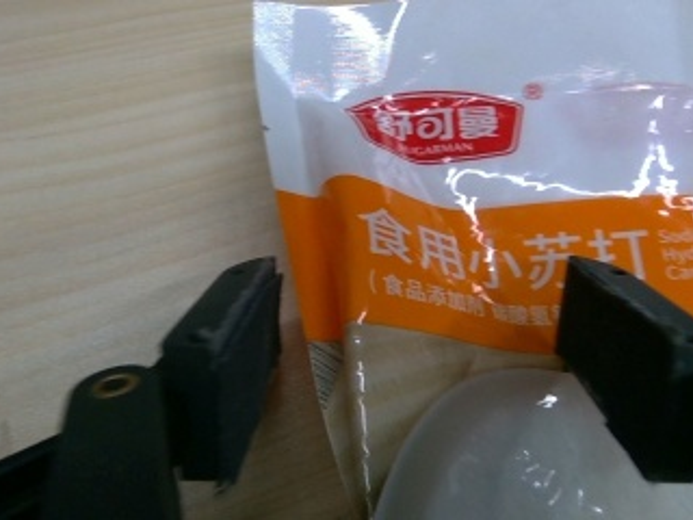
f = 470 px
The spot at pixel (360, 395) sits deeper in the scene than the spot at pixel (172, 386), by 2.1 cm.
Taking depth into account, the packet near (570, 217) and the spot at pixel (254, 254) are 8.2 cm apart.
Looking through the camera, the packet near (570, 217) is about 11.1 cm away.
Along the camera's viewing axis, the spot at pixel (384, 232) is 10.2 cm out.
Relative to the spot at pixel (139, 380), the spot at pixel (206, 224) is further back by 6.5 cm.
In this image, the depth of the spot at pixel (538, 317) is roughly 9.2 cm.
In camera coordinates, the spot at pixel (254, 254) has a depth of 13.0 cm.
